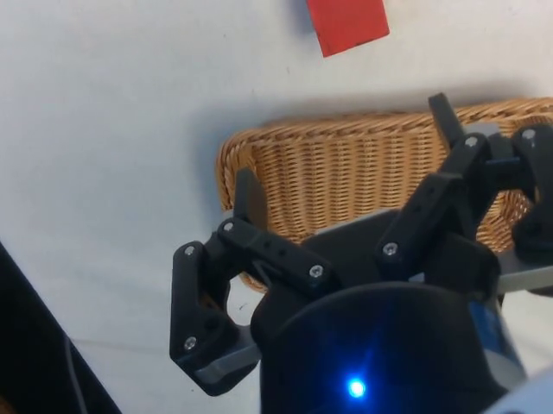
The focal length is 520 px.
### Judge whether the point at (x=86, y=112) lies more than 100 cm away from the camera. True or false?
false

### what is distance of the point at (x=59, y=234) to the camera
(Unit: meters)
It's 0.559 m away.

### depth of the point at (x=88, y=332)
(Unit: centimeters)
I'd say 67.6 cm.

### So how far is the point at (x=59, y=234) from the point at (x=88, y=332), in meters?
They're about 0.175 m apart.

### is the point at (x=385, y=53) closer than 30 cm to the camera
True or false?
false

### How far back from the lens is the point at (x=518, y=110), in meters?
0.404 m or so.

